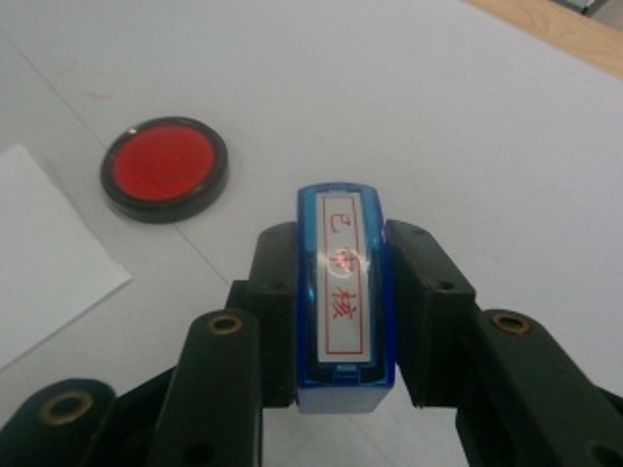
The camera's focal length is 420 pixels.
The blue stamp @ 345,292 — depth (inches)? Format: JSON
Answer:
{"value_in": 3.4}
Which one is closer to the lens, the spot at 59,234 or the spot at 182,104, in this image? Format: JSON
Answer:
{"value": "spot at 59,234"}
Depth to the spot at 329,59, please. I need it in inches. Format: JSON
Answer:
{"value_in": 11.9}
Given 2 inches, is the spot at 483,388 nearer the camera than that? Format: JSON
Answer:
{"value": false}
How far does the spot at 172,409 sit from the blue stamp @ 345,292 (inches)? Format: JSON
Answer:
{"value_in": 1.7}
